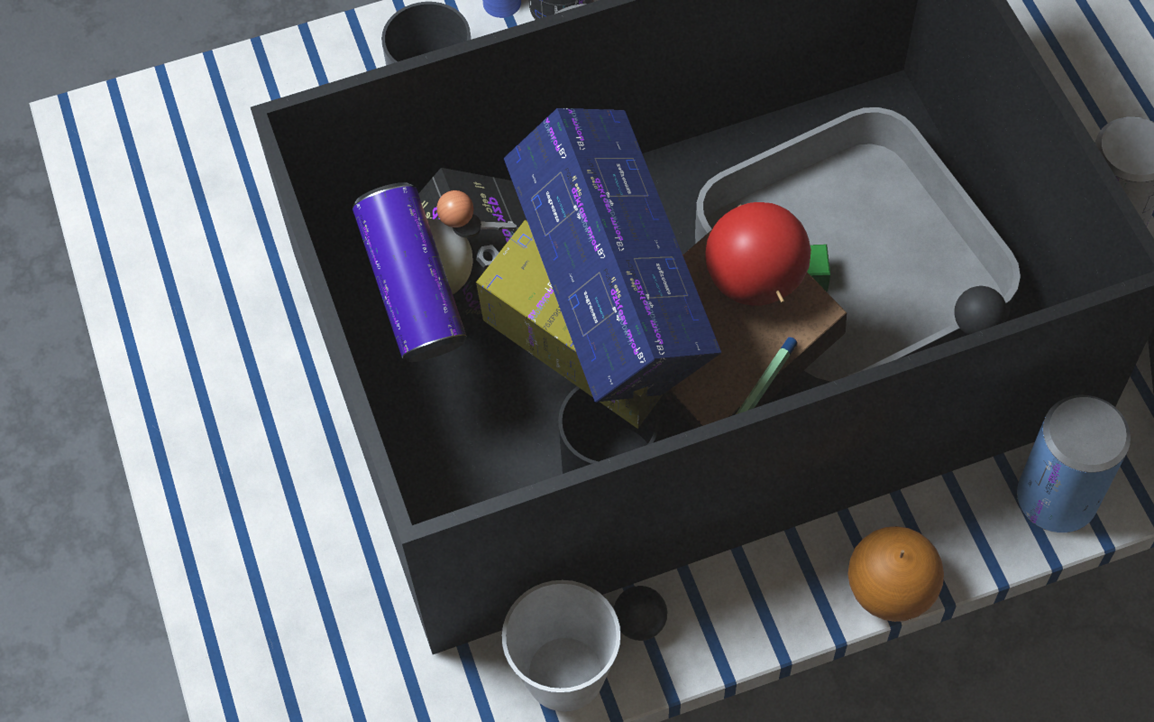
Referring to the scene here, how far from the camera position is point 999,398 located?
1.459 meters

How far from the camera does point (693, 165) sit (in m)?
1.707

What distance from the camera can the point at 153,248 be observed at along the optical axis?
1.684m

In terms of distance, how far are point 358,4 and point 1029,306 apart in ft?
4.166

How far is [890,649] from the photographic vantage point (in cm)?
211.8

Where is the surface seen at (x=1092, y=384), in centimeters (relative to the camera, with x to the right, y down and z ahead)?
(41.2, 1.9, 150.4)

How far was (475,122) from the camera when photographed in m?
1.586

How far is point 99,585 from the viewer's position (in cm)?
218.3

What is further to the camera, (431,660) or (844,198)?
(844,198)

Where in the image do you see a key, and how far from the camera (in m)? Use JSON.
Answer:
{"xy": [478, 226], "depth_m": 1.524}

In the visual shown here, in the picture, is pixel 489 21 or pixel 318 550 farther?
pixel 489 21

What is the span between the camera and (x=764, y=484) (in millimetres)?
1436

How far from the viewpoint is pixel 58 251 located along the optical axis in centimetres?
240.9

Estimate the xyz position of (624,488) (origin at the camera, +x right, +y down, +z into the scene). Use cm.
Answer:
(3.4, 9.2, 135.2)

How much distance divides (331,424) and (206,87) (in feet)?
1.263

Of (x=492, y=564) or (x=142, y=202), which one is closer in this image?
(x=492, y=564)

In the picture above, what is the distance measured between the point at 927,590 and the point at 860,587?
0.051m

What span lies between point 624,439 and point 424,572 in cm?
27.9
